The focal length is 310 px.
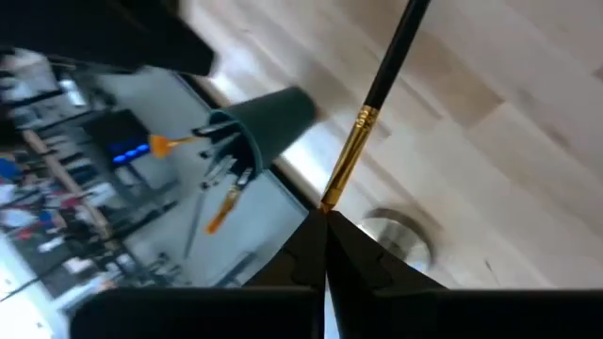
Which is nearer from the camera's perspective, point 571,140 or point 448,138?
point 571,140

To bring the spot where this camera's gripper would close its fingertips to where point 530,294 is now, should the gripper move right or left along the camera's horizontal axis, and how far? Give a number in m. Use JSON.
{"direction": "right", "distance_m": 0.016}

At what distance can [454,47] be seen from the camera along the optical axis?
23.0 centimetres

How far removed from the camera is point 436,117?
10.52 inches

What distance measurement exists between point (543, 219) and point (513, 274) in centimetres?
7.6

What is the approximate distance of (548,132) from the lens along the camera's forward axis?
0.218 meters

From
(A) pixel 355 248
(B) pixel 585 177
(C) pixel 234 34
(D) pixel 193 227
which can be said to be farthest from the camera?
(D) pixel 193 227

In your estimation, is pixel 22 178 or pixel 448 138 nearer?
pixel 448 138

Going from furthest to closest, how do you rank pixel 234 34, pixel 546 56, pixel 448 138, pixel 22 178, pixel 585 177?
pixel 22 178
pixel 234 34
pixel 448 138
pixel 585 177
pixel 546 56

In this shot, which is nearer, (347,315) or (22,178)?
(347,315)

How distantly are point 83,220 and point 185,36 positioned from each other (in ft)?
11.499

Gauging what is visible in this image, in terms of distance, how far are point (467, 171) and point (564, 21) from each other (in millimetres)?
129

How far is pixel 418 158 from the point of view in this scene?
0.301 metres

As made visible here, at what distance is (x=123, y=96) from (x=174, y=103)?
104.3 cm

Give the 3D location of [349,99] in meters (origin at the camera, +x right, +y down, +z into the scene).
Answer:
(0.048, -0.077, 0.318)

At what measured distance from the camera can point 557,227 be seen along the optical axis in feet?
0.816

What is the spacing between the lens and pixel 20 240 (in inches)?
108.24

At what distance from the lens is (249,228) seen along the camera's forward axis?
2.787 m

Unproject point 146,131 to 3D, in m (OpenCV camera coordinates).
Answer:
(-1.597, -0.422, 3.088)

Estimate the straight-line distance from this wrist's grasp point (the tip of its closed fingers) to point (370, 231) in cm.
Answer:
27.6

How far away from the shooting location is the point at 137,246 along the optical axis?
3097mm

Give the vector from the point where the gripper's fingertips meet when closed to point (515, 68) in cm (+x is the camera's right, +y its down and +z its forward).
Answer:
(13.9, -9.3, 10.2)

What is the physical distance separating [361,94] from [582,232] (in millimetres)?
216

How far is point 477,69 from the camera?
228 mm

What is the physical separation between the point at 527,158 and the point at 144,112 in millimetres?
3436

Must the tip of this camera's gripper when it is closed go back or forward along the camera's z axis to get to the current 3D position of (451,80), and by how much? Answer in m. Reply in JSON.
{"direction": "forward", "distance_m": 0.134}

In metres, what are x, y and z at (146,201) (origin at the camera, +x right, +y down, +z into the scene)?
(-1.586, 0.286, 3.068)
